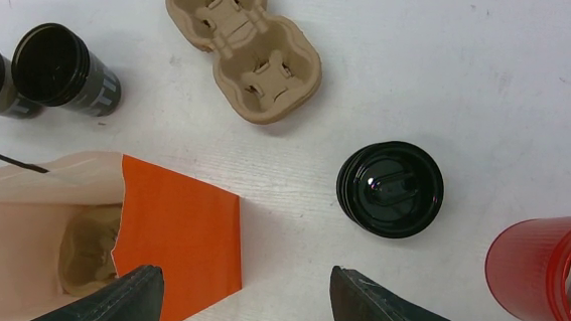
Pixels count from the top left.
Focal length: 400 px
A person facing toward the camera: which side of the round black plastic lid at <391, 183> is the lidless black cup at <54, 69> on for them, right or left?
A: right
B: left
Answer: A
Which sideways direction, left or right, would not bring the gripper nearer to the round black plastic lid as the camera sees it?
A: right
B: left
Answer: B
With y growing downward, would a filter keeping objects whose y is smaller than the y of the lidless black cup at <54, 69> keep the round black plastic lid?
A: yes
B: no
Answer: B
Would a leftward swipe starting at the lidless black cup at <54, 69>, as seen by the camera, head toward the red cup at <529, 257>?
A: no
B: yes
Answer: A
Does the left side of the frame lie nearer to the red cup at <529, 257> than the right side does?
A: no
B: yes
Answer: A
